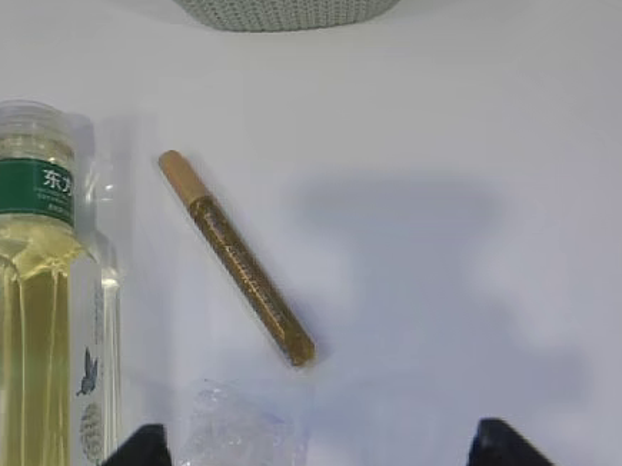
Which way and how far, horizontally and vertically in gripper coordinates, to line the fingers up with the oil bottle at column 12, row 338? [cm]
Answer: In the gripper's frame, pointing the fingers straight at the oil bottle at column 12, row 338 calls for a shift of 12.0 centimetres to the left and 6.0 centimetres down.
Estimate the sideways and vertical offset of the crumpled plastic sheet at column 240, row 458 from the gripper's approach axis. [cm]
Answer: It's 3.1 centimetres to the left and 12.7 centimetres down in the gripper's frame.
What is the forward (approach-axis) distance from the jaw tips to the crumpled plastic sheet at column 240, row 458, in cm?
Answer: Roughly 16.2 centimetres.
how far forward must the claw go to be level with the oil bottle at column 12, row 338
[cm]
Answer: Estimated 15.6 centimetres.
